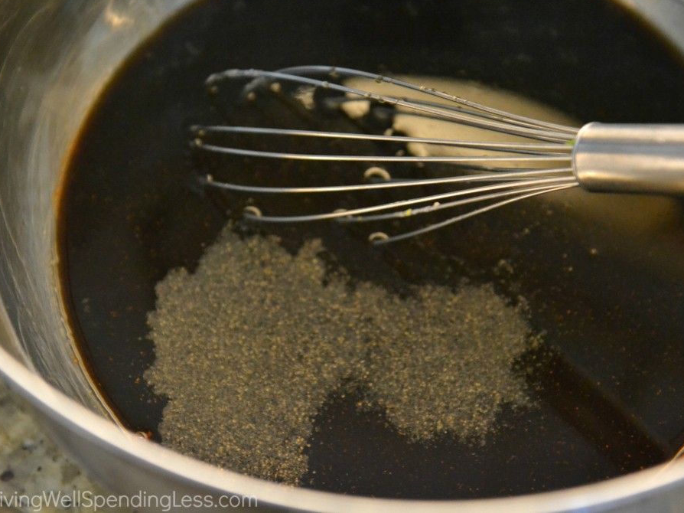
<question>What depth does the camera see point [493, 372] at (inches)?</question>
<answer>about 12.0 inches</answer>
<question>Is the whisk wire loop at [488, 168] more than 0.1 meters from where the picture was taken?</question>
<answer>yes</answer>
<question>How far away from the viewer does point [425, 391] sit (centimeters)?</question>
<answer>about 30.4 centimeters</answer>
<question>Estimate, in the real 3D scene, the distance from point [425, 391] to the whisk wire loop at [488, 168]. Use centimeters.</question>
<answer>about 6.9 centimeters</answer>
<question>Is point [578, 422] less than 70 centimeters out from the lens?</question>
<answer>yes</answer>
